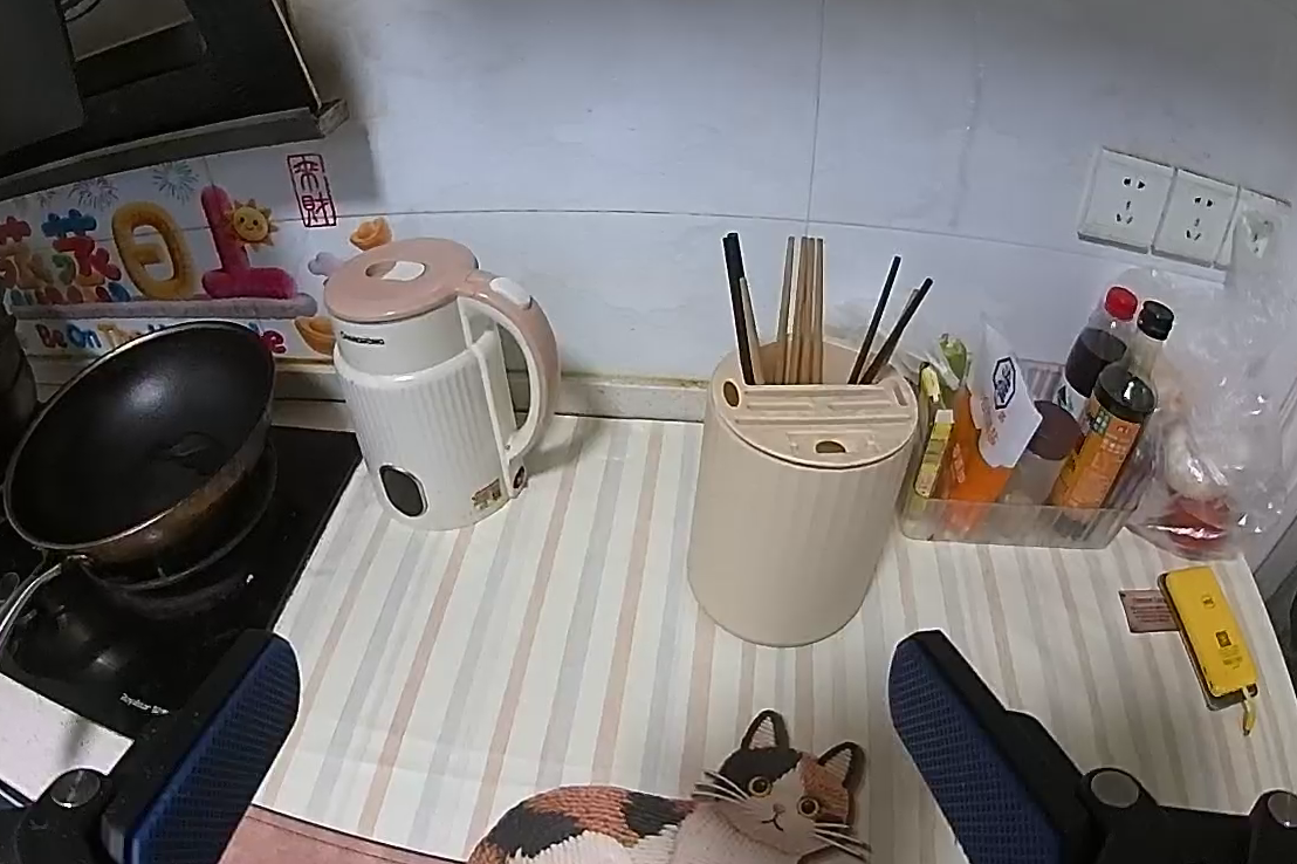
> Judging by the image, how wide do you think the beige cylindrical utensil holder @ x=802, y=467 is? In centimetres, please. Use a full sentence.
The estimated width of the beige cylindrical utensil holder @ x=802, y=467 is 14 cm.
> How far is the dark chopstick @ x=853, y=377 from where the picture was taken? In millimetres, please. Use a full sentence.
In camera coordinates, the dark chopstick @ x=853, y=377 has a depth of 469 mm.
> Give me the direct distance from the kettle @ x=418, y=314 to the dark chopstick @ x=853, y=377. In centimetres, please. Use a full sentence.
distance from the kettle @ x=418, y=314 to the dark chopstick @ x=853, y=377 is roughly 32 cm
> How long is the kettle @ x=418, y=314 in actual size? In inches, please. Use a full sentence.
Measured end to end, the kettle @ x=418, y=314 is approximately 10 in.
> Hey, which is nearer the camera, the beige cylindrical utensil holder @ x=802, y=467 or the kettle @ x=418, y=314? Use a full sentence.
Depth-wise, of the beige cylindrical utensil holder @ x=802, y=467 and the kettle @ x=418, y=314, the nearer is the beige cylindrical utensil holder.
